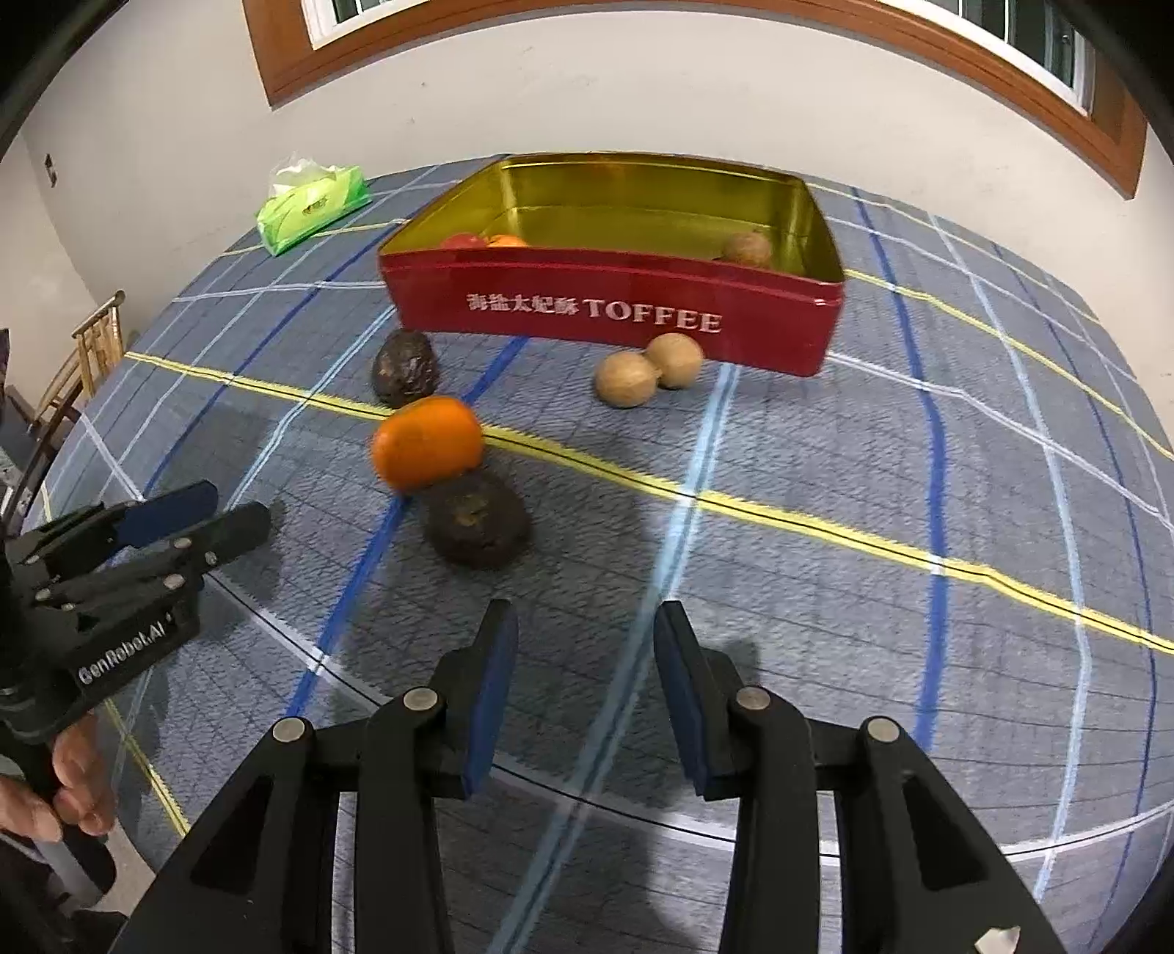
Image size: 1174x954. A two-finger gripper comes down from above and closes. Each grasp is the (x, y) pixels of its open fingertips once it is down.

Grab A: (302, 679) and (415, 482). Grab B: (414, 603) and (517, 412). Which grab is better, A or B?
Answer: B

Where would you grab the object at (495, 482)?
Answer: [[396, 548], [525, 444]]

